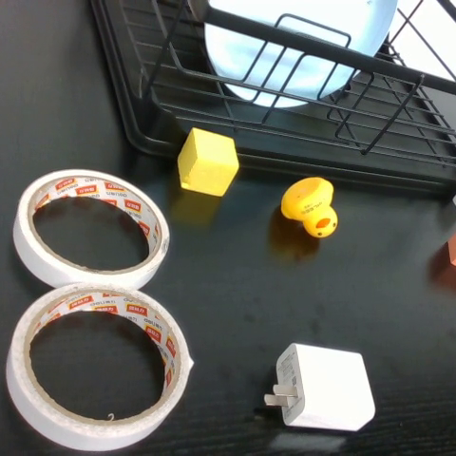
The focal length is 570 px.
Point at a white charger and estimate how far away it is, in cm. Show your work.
Pixel: (325, 388)
Opposite edges: (277, 382), (372, 397)
Apparent size = √((372 − 277)² + (397 − 382)²) = 96 px
Real size ≈ 6.1 cm
Distance = focal length × real size / apparent size = 570 × 6.1 / 96 = 36.2 cm
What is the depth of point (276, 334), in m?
0.402
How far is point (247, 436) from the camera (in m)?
0.338
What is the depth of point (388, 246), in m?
0.543
